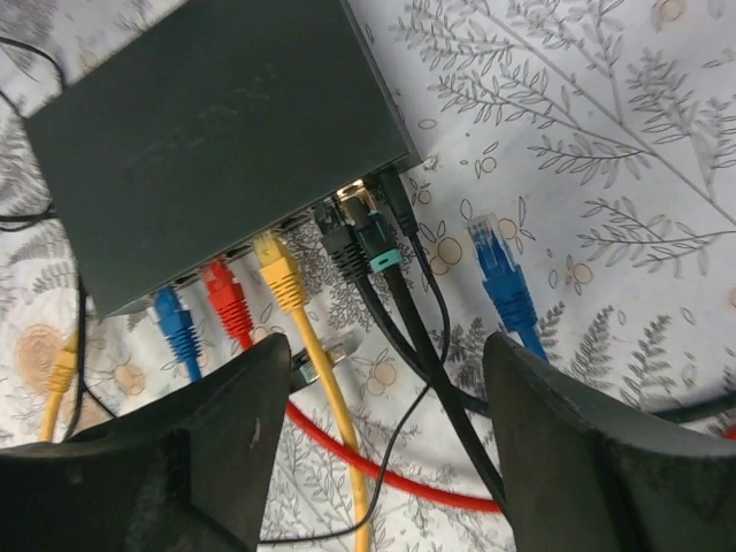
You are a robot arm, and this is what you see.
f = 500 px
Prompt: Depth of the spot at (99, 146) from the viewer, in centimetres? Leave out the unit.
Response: 22.2

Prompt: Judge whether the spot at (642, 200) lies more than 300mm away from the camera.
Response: no

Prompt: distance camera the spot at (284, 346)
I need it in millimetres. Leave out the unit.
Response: 137

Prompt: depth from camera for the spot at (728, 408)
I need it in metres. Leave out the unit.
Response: 0.173

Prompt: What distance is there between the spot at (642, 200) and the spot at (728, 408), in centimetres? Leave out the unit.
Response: 8.2

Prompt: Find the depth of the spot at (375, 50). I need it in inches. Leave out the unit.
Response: 8.2

